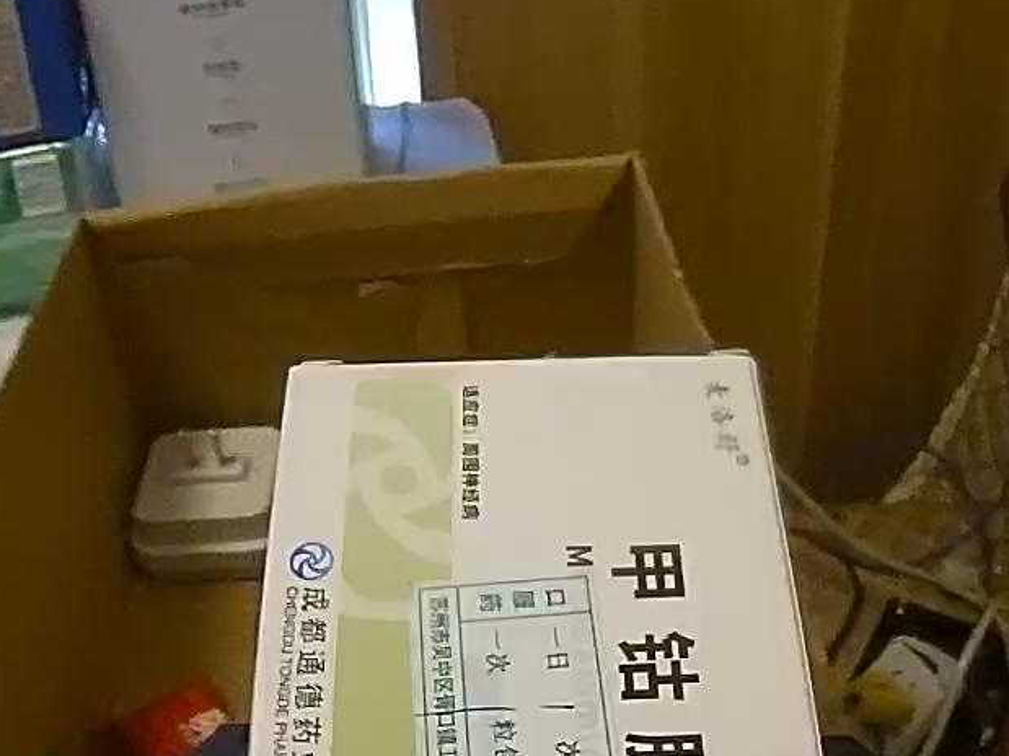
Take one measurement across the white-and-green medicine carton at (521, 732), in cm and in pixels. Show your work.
Physical span ≈ 6.1 cm
Endpoints: (252, 726), (817, 739)
Span in pixels = √((817 - 252)² + (739 - 726)²) = 565 px
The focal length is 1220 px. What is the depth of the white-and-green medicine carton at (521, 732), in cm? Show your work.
Distance = focal length · physical span / span in pixels = 1220 · 6.1 / 565 = 13.2 cm
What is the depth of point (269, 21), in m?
0.541
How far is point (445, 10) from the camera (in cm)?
73.1
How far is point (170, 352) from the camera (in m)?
0.455
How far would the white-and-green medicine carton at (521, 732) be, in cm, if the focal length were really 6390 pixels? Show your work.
Distance = focal length · physical span / span in pixels = 6390 · 6.1 / 565 = 69.0 cm
